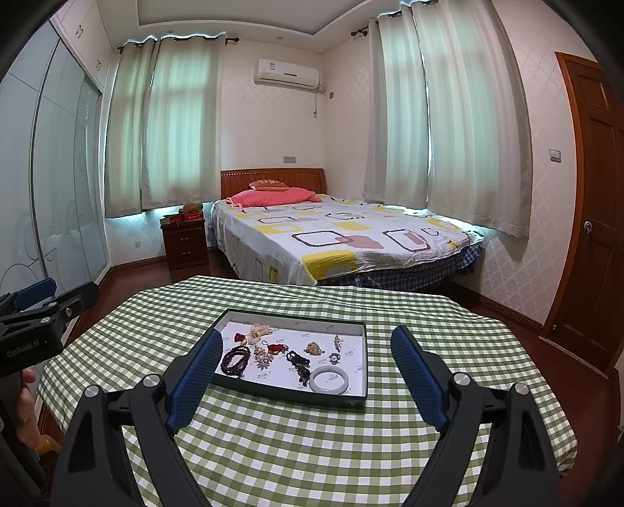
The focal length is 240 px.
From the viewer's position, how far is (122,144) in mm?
1687

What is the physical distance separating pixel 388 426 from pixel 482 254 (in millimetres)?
1673

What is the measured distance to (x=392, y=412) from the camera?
0.32 metres

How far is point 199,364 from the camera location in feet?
0.29

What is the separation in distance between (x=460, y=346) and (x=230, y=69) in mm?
3229

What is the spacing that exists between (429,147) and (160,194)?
2.61 meters

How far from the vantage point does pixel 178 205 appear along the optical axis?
89.05 inches

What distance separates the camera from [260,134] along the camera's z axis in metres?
2.54

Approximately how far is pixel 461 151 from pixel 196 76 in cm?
270.3

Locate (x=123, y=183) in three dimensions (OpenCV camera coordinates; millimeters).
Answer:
(-1892, -888, 1848)

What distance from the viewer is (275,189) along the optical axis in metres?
2.42

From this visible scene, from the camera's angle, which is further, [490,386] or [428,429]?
[490,386]

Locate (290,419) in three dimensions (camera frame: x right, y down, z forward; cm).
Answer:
(-2.2, 23.3, 31.6)

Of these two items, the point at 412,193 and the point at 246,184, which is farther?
the point at 246,184

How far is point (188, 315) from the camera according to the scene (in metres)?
0.59

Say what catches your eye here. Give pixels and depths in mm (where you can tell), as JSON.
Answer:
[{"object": "wooden door", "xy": [597, 218]}, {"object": "shallow dark-rimmed tray", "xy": [289, 394], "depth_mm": 339}, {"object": "white bangle", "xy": [330, 380]}, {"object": "red knot charm", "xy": [275, 348], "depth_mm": 467}, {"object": "green checked tablecloth", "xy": [312, 449], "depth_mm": 264}, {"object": "black charm", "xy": [298, 363], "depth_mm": 436}]

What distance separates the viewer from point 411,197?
1.82 metres
